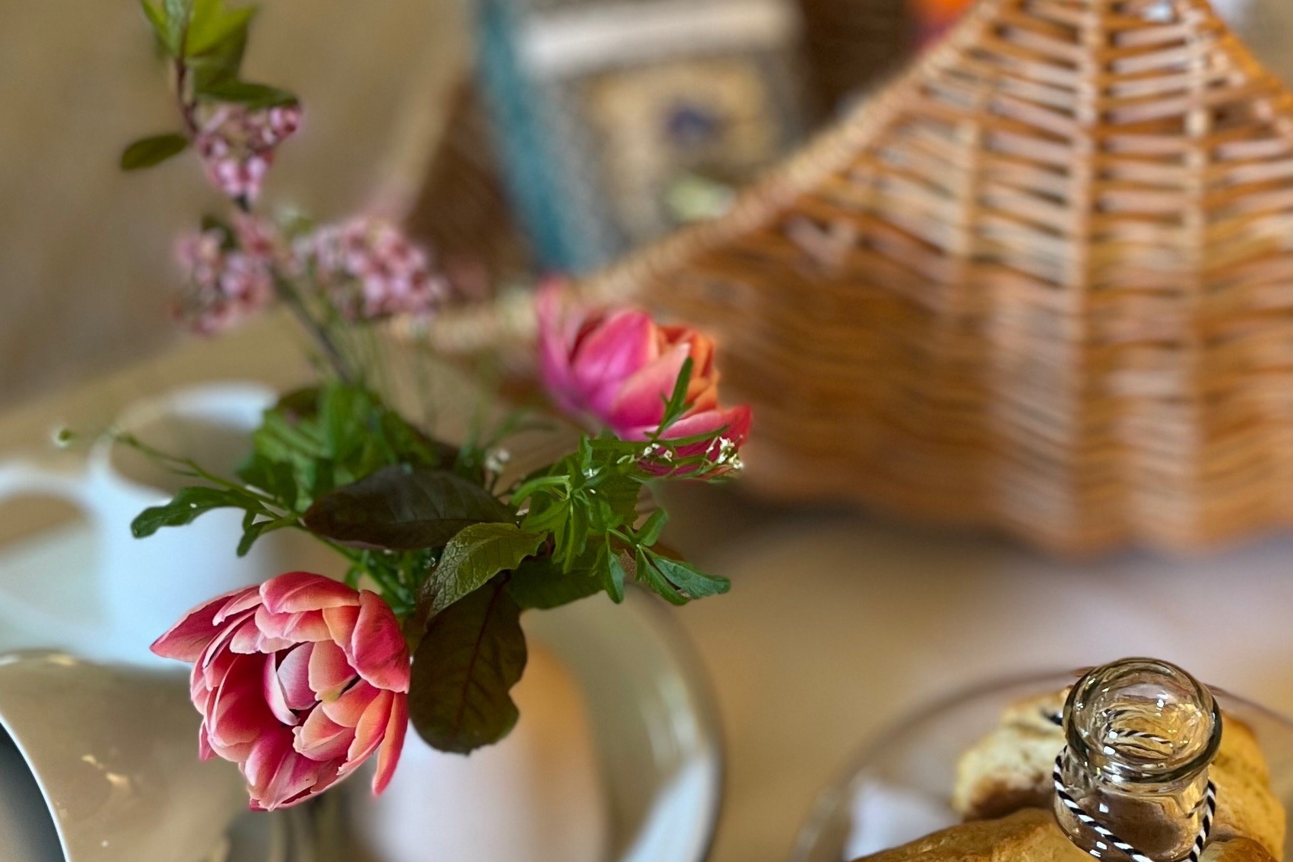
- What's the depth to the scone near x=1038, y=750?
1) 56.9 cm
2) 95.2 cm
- 1)
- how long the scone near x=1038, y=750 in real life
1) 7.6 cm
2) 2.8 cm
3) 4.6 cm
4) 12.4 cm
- 1)
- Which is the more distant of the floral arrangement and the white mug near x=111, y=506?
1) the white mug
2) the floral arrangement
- 1)
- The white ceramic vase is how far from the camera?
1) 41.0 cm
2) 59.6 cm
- 2)
